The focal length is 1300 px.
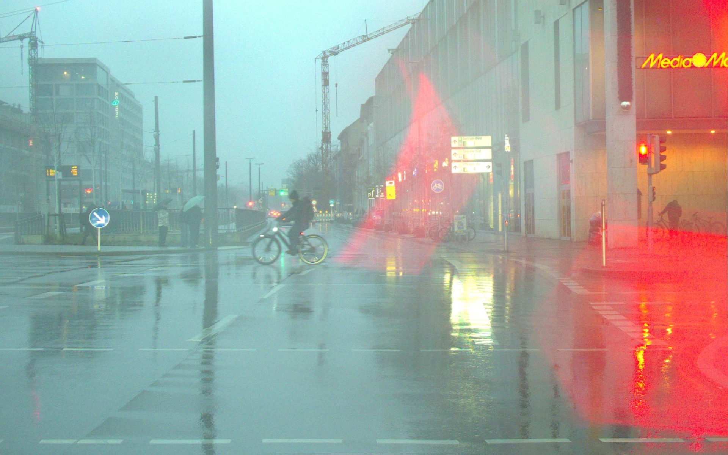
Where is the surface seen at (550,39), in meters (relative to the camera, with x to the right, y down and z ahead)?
(8.28, -7.98, 56.85)

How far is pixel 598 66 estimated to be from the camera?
48561mm

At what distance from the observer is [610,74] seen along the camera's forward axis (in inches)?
1905

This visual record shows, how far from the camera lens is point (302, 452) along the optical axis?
786 centimetres

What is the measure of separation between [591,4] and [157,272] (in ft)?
67.3

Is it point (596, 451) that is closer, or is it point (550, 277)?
point (596, 451)

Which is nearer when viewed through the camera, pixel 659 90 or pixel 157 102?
pixel 157 102

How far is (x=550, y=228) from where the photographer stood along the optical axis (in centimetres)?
5827

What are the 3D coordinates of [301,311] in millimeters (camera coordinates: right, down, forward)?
(-1446, 2128, 31270)

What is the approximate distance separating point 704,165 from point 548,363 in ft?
36.6

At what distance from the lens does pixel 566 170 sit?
54.4m

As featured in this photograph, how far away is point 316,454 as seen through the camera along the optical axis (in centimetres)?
781

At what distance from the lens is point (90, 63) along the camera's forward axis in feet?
128

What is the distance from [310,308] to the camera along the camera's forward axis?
1226 inches

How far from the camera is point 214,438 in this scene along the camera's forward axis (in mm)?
8254

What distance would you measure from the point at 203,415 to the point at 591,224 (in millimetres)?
42912

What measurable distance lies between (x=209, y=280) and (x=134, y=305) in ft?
17.9

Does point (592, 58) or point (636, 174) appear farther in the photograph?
point (592, 58)

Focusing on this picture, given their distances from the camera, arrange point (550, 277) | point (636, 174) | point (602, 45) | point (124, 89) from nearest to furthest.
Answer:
1. point (124, 89)
2. point (636, 174)
3. point (602, 45)
4. point (550, 277)

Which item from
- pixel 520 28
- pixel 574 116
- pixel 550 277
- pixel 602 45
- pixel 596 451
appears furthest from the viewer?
pixel 520 28

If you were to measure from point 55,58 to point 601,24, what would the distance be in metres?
20.6

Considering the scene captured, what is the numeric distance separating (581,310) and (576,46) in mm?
11483

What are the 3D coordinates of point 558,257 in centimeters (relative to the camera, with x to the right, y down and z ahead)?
(852, 147, 5626)
